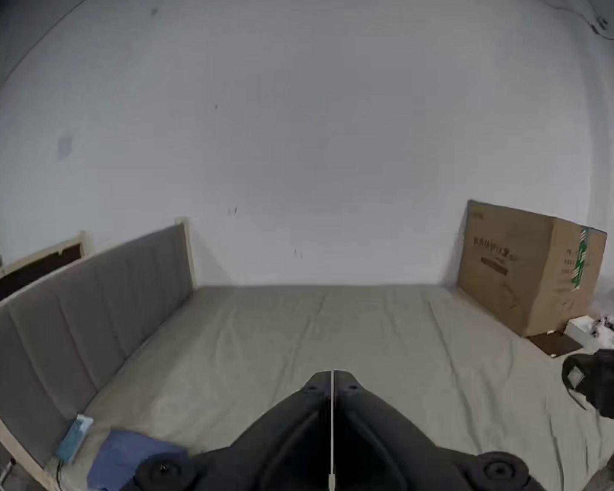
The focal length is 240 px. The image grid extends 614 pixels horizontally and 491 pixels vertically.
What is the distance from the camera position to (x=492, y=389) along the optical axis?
450 millimetres

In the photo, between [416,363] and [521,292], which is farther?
[521,292]

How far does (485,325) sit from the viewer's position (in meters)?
0.78

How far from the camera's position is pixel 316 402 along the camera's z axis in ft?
0.25

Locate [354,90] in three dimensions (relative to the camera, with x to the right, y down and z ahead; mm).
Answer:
(212, -774, 1040)

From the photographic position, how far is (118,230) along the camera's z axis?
1.23 metres

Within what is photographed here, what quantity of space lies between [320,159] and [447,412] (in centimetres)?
111.5

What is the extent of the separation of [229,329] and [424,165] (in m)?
1.18

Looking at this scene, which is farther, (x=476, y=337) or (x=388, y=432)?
(x=476, y=337)

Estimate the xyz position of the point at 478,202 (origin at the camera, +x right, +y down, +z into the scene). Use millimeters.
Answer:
(901, -259, 1066)

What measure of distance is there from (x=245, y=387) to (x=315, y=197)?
0.89 m

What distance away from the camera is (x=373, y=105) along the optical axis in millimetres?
1053

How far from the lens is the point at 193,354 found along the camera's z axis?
0.68 m

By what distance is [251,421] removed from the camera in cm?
44.4

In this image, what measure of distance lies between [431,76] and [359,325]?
51.33 inches

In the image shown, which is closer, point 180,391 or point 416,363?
point 180,391

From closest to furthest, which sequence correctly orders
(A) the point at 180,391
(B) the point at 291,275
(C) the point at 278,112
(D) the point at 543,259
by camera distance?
(A) the point at 180,391 → (D) the point at 543,259 → (C) the point at 278,112 → (B) the point at 291,275

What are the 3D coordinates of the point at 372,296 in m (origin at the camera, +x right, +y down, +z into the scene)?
(0.309, 0.240, 1.095)

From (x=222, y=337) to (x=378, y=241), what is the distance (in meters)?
0.86

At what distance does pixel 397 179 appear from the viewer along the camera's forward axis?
113.5cm

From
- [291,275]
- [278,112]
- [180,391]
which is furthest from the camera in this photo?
[291,275]

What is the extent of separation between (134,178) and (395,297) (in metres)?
1.57

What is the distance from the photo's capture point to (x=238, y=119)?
1.09 m
